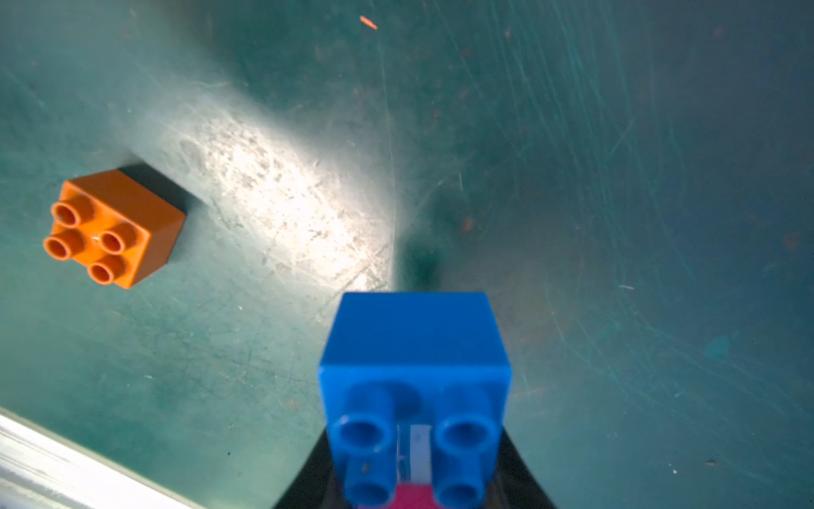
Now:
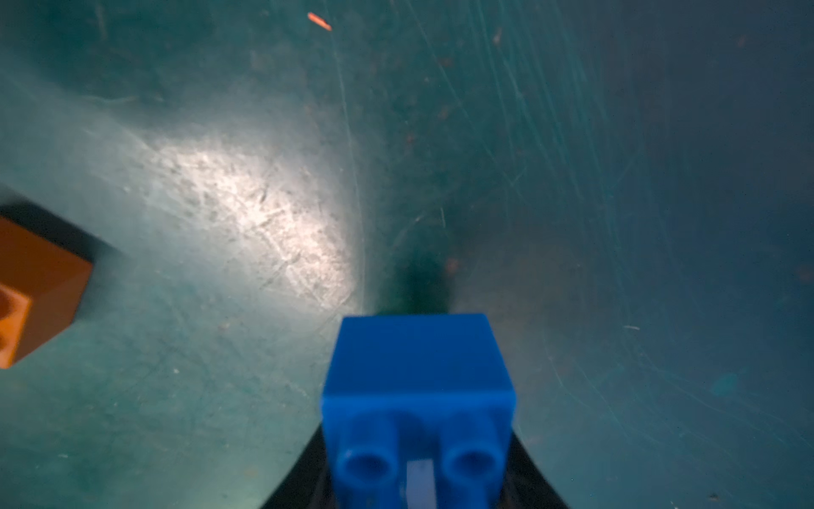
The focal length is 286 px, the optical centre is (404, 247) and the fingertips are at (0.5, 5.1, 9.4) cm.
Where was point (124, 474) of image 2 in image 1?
[193, 397]
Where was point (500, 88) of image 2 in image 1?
[509, 73]
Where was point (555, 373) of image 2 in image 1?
[557, 328]
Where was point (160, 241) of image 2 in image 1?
[237, 198]
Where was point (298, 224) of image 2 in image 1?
[344, 186]
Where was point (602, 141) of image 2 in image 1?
[597, 118]
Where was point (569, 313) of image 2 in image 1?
[569, 271]
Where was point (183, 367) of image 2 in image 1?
[246, 304]
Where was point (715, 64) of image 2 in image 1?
[694, 52]
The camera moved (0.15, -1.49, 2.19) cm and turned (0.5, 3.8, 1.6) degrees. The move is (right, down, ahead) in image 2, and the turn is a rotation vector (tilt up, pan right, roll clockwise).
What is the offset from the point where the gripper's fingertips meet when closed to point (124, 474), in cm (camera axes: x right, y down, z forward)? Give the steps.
Match in image 1: (193, 397)
Lens distortion: small
Corrected for the turn = (193, 397) rotated by (-0.5, -3.8, -1.6) degrees = (166, 415)
Parallax in y = 415 - 474 = -59 px
Pixels from centre = 415 - 247 = 168 px
Depth = (focal length * move down - pixels from centre * move ahead) / parallax = (286 * (-1.49) - 168 * 2.19) / (-59) = (-426.14 - 367.92) / (-59) = -794.06 / (-59) = 13.5 cm
Right of the camera: about -13.2 cm
Down from the camera: about 10.0 cm
Offset = (right, down, depth) - fingertips = (-13.2, 10.0, 13.5) - (0.5, 5.1, 9.4) = (-13.7, 4.9, 4.1) cm
Would closing now pinch that exact spot? no
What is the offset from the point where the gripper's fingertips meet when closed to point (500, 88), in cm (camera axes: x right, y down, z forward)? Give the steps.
Match in image 1: (509, 73)
Lens distortion: small
Corrected for the turn = (509, 73) rotated by (-0.5, -3.8, -1.6) degrees = (483, 77)
Parallax in x = 483 - 500 = -17 px
Pixels from centre = 483 - 404 = 79 px
Depth = (focal length * move right - pixels from centre * move ahead) / parallax = (286 * 0.15 - 79 * 2.19) / (-17) = (42.9 - 173.01) / (-17) = -130.11 / (-17) = 7.7 cm
Right of the camera: about 2.6 cm
Down from the camera: about -4.0 cm
Offset = (right, down, depth) - fingertips = (2.6, -4.0, 7.7) - (0.5, 5.1, 9.4) = (2.1, -9.1, -1.7) cm
Would closing now pinch that exact spot? no
